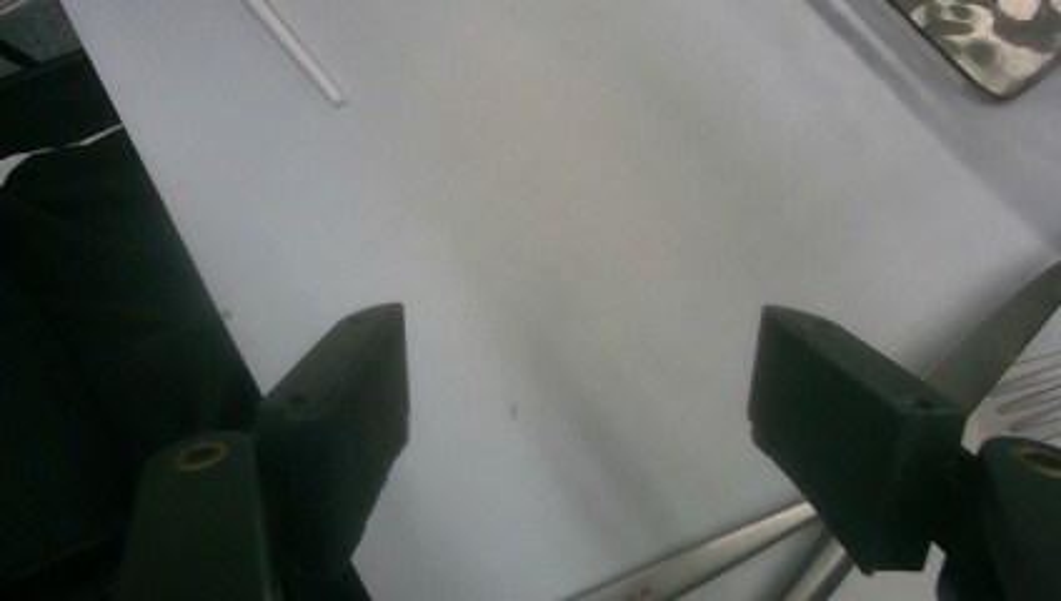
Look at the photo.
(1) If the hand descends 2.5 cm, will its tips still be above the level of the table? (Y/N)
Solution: Y
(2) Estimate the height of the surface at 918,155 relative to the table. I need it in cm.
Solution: ~0.0 cm
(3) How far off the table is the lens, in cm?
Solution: ~17.2 cm
